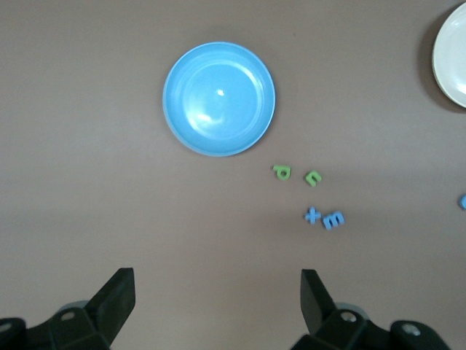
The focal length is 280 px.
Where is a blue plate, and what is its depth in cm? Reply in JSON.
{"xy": [219, 90], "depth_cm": 52.0}
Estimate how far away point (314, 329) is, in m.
0.119
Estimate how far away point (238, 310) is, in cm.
56.3
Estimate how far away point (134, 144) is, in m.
0.534
